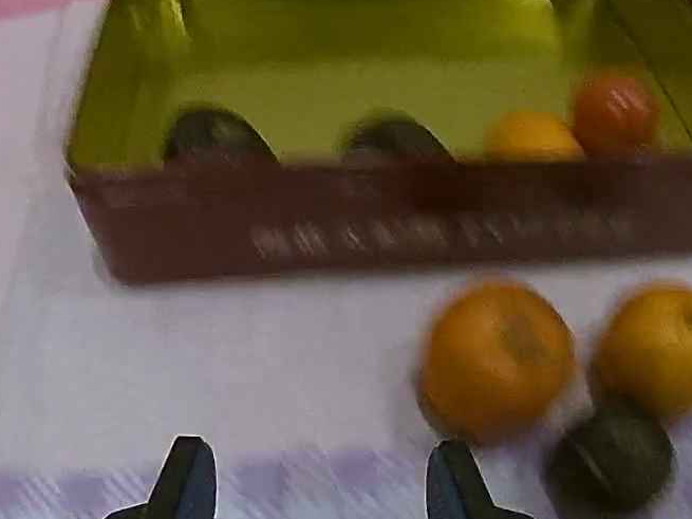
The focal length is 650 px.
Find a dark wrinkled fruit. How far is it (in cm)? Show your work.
Position in the image: (205, 131)
Edge pixels: (167, 134), (258, 134)
Size in pixels = 258 − 167 = 91 px
True size ≈ 3.1 cm
Distance = focal length × true size ÷ size in pixels = 650 × 3.1 ÷ 91 = 22.1 cm
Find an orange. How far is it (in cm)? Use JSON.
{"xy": [662, 351], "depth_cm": 16.0}
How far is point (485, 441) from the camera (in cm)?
17.3
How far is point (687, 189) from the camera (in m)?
0.181
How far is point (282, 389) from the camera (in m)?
0.189
